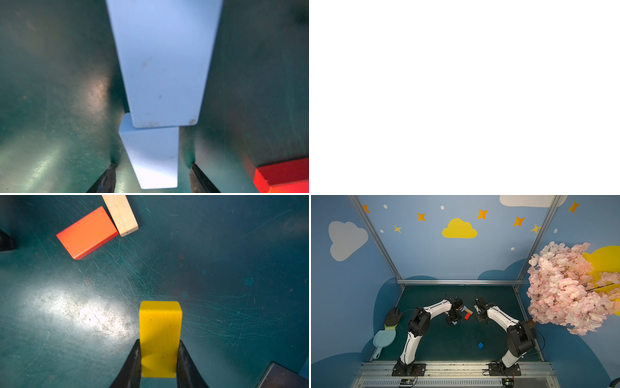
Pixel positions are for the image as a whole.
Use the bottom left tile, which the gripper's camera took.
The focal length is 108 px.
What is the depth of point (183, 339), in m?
0.185
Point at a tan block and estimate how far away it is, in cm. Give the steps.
Position in the image: (120, 213)
Edges: (111, 216), (130, 207)
Apparent size = √((130 − 111)² + (216 − 207)²) = 21 px
Physical size ≈ 2.5 cm
Distance from the camera = focal length × physical size / apparent size = 108 × 2.5 / 21 = 12.9 cm
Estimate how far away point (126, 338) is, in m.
0.167
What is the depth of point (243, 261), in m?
0.182
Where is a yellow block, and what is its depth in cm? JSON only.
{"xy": [160, 322], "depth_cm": 7.2}
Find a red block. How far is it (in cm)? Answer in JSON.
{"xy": [87, 232], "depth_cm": 12.6}
